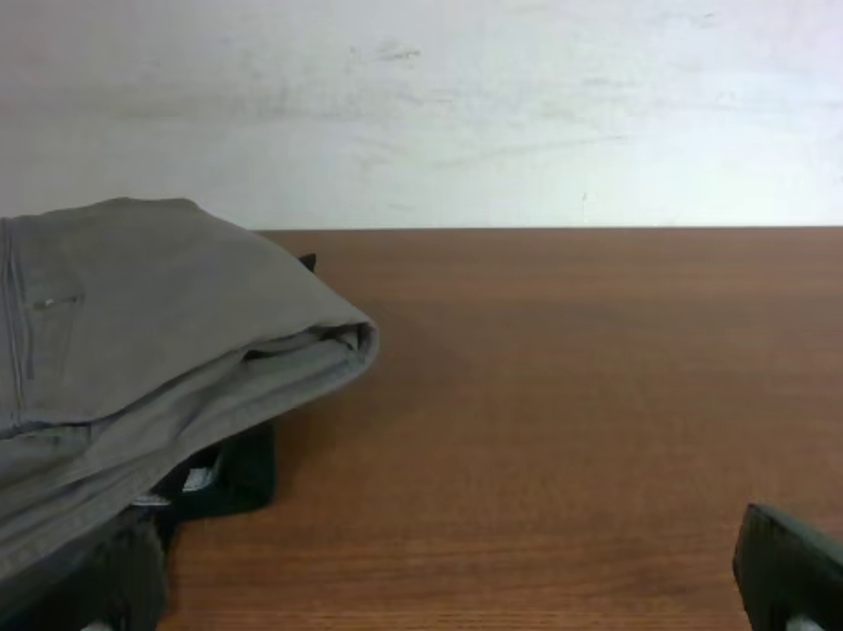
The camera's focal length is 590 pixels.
> Quick one: lateral offset from the jaws to the cloth located at <97, 334>?
Close to 0.184 meters to the left.
